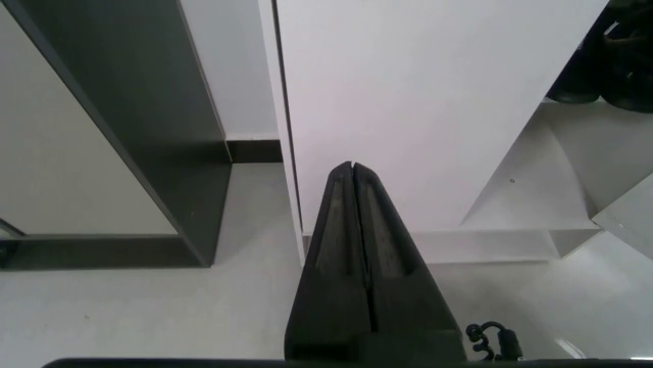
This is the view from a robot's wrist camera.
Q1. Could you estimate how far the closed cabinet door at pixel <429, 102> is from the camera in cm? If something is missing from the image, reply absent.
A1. 29.7

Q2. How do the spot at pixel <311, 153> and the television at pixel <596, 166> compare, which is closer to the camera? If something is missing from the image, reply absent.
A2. absent

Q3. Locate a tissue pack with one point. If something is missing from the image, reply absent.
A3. absent

